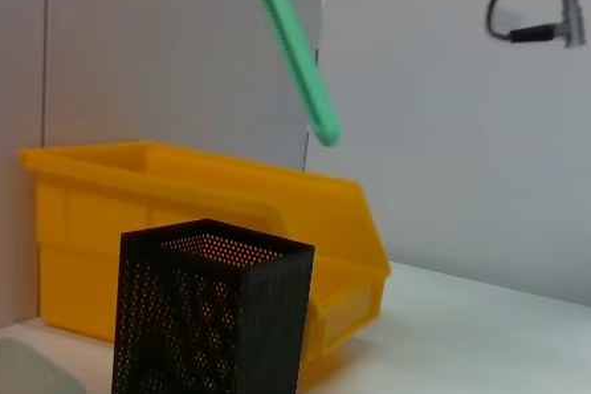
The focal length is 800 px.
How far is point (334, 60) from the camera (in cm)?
88.7
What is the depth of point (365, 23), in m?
0.867
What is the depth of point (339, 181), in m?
0.593
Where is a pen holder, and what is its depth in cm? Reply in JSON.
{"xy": [211, 311], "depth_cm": 38.0}
